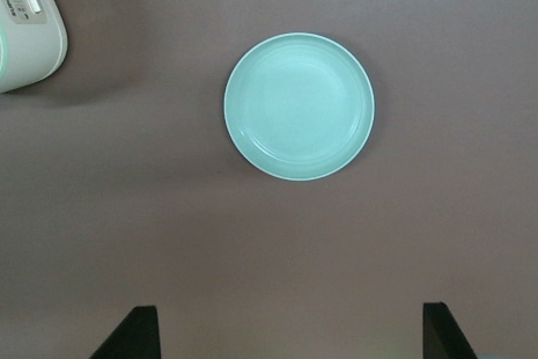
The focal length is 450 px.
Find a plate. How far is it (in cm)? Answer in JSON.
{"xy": [299, 104], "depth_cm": 59.7}
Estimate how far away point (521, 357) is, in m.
0.728
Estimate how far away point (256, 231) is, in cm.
65.8
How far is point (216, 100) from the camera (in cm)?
60.3
